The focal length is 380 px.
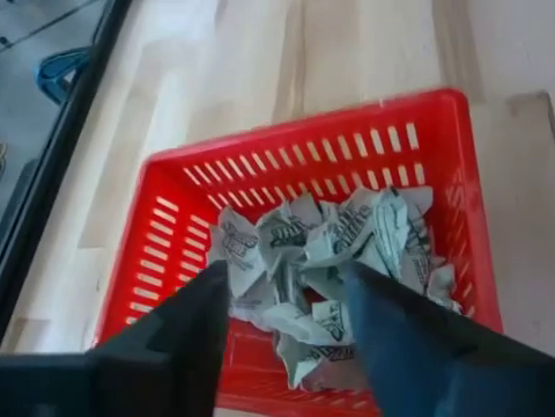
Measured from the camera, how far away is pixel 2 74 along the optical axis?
2988 mm

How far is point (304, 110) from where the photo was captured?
241 millimetres

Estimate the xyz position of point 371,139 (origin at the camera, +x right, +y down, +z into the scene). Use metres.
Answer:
(0.039, -0.029, 0.160)

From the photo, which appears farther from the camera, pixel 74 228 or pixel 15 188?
pixel 15 188

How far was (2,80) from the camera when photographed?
2.935 metres

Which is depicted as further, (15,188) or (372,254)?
(15,188)

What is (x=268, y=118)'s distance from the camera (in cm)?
25.2

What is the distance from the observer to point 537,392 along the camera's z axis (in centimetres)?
4.5

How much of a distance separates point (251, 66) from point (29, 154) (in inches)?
95.85

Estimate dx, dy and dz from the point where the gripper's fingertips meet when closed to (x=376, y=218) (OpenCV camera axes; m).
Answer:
(0.036, -0.016, 0.043)

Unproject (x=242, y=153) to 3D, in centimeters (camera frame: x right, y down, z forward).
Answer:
(-1.7, -2.6, 17.9)

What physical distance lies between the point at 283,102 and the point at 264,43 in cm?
6.9

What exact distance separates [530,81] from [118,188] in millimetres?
272

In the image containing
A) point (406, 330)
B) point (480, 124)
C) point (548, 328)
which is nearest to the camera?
point (406, 330)

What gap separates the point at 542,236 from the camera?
0.511 feet

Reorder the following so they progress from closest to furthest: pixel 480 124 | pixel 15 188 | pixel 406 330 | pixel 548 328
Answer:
pixel 406 330, pixel 548 328, pixel 480 124, pixel 15 188

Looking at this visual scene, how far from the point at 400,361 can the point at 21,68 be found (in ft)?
11.980

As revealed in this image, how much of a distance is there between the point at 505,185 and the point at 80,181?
1.018 ft

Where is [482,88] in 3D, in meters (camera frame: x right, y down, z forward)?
(0.104, -0.061, 0.196)

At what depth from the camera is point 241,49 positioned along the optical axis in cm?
29.9

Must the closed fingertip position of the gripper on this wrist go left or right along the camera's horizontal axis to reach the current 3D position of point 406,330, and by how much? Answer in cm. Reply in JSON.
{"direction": "right", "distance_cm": 2.2}

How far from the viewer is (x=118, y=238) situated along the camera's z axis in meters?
0.264

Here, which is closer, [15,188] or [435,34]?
[435,34]

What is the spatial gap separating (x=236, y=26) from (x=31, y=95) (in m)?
2.888

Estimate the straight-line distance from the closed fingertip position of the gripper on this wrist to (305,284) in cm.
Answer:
5.1

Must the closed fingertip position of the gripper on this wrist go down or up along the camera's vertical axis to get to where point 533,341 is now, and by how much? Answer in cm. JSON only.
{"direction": "down", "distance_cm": 2.9}

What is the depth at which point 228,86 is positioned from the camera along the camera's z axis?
0.937 ft
